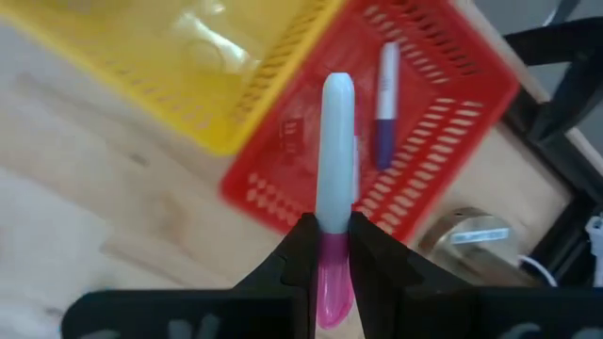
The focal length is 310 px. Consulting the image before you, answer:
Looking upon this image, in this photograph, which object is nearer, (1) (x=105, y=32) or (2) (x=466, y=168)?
(1) (x=105, y=32)

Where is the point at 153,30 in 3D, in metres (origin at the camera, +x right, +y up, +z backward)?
(-0.088, 0.082, -0.178)

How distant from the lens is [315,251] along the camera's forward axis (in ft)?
0.250

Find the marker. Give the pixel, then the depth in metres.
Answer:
(334,179), 0.097 metres

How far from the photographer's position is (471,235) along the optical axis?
0.825ft

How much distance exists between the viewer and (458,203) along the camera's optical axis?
0.853 ft

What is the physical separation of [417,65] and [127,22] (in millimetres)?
186

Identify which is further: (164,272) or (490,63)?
(164,272)

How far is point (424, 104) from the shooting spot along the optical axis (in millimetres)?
227

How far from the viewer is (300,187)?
8.70 inches

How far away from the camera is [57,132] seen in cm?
18.0

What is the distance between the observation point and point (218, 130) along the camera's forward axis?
15.6 centimetres

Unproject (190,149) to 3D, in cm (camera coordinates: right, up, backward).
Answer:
(-7.3, 1.4, -20.0)

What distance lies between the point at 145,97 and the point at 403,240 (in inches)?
6.29

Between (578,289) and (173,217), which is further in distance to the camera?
(173,217)

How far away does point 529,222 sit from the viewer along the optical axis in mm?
282

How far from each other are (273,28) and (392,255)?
0.543ft
